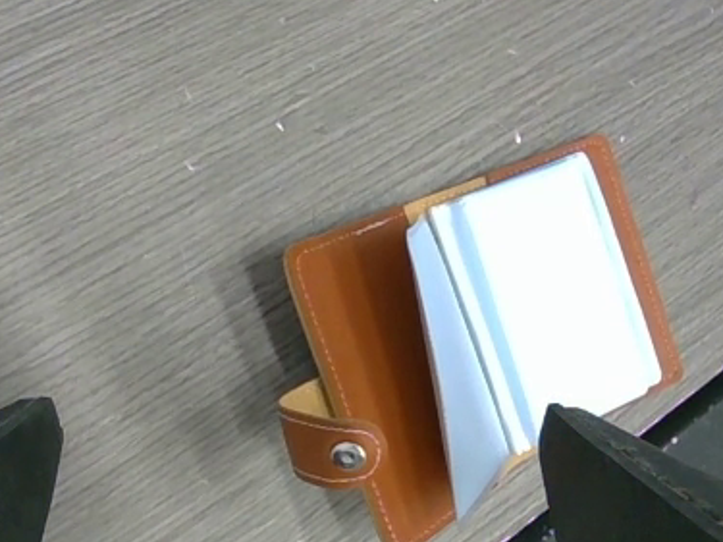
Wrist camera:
Prompt: What's the camera's distance to the spot at (118,33)? Answer in metres.
Response: 0.265

Prompt: The spot at (614,164) nearer to the lens than the spot at (265,253)? (yes/no)
Response: no

Prompt: Compute the depth of the spot at (172,218) in camera coordinates. Answer in metres.
Response: 0.267

Prompt: Range to the spot at (87,340)? Answer in metres.
Response: 0.253

Prompt: Determine the distance from the spot at (265,253) to the spot at (172,218). Answer in metres.
Response: 0.033

Prompt: how far away is the spot at (247,26) from the camera in this shot
Answer in metres.
Response: 0.282

Prompt: What's the distance from my viewpoint to the spot at (328,313)? Answer in metres.
Response: 0.254

